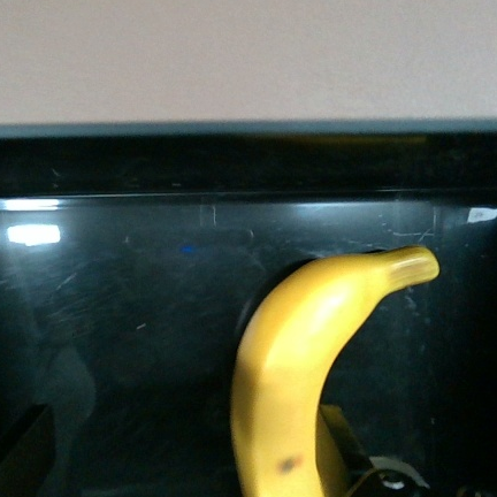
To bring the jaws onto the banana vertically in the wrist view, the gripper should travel 3.5 centimeters up.
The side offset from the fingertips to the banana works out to 4.7 centimeters right.
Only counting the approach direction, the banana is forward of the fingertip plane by 2.0 centimeters.
